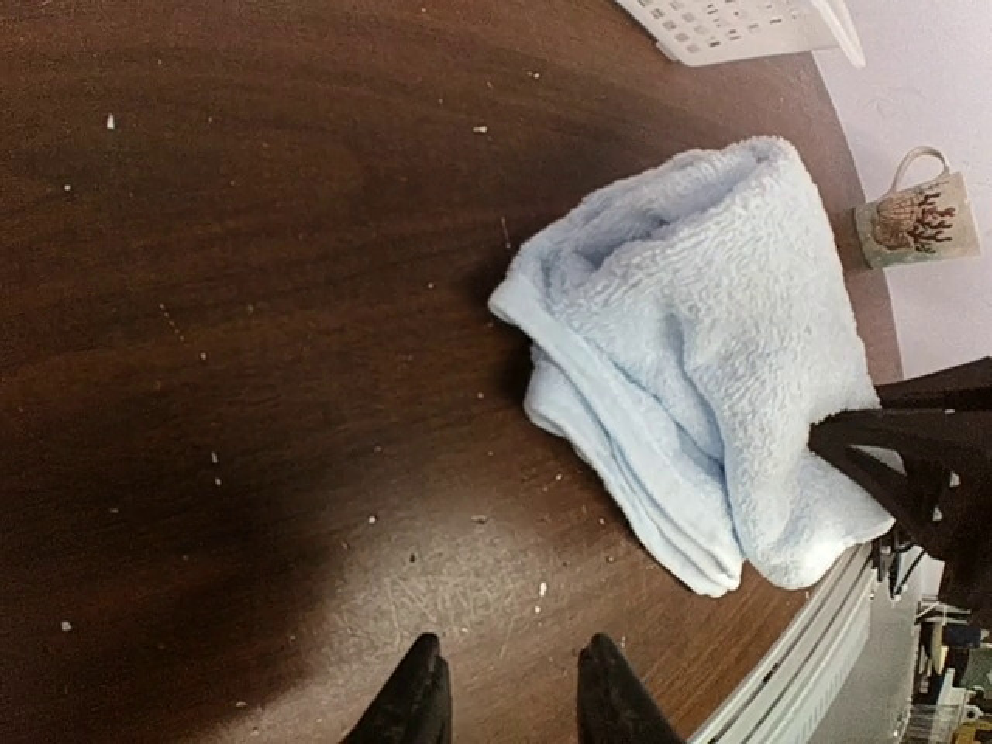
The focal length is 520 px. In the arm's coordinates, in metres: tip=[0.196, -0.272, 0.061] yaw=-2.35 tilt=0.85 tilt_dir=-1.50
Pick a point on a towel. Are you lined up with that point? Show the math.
Towel: pixel (684, 306)
Where the gripper would land, going straight down: (398, 603)
Gap right in the image ≈ 0.060 m
Gap up in the image ≈ 0.084 m
Image right, in the arm's axes = (cos(yaw), sin(yaw)) = (cos(-2.35), sin(-2.35)) = (-0.703, -0.711)
Image up, in the arm's axes = (-sin(yaw), cos(yaw)) = (0.711, -0.703)
Move = gap right × image right + gap up × image up = 0.060 × (-0.703, -0.711) + 0.084 × (0.711, -0.703) = (0.018, -0.102) m
Target = tip + move = (0.196, -0.272) + (0.018, -0.102) = (0.214, -0.374) m
Length of the move = √(0.018² + (-0.102)²) = 0.104 m
Lined up (within 0.02 m)? 0.104 ≥ 0.02, so no
